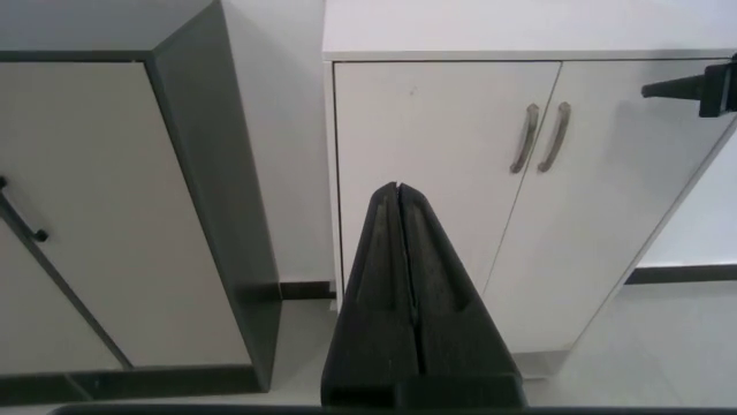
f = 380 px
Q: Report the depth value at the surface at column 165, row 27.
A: Estimated at 0.445 metres.
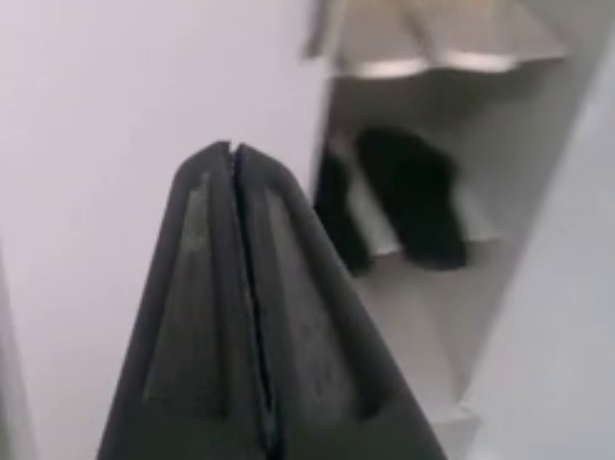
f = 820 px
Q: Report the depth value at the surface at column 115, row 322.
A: Estimated at 0.670 metres.
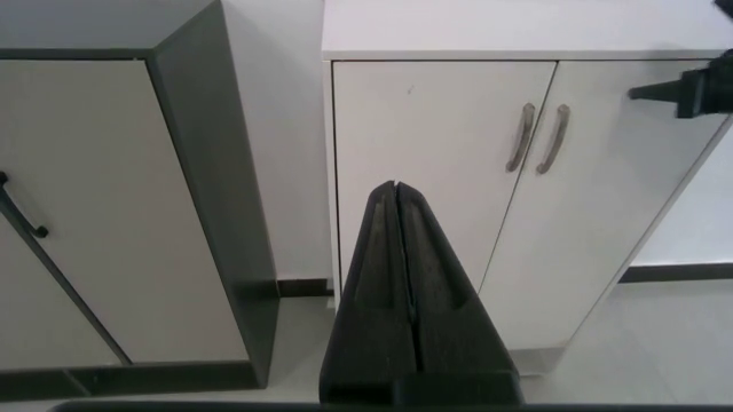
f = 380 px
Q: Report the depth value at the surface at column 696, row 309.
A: Estimated at 1.083 metres.
